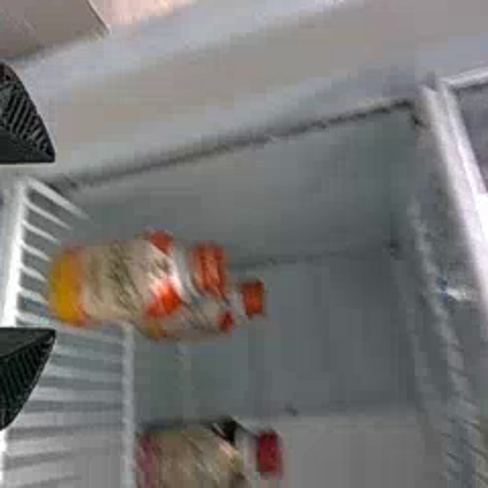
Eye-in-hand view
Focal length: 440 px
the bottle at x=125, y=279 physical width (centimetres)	5.6
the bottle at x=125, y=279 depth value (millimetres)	307
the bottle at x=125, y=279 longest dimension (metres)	0.133
